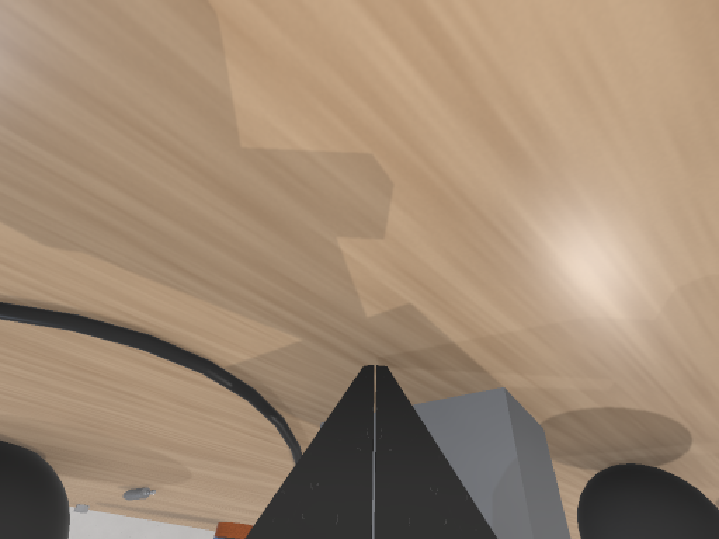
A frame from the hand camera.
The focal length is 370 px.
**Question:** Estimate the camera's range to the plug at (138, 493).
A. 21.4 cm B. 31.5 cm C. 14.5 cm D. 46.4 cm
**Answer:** B

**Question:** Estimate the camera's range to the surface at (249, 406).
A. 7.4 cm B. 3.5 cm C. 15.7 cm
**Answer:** C

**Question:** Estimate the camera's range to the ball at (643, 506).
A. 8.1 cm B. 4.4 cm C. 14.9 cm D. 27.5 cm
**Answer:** C

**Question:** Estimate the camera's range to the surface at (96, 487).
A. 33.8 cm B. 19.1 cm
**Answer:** A

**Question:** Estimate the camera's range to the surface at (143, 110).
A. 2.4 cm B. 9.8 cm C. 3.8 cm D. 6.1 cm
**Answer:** D

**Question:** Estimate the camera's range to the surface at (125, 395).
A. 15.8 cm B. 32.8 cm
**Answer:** A

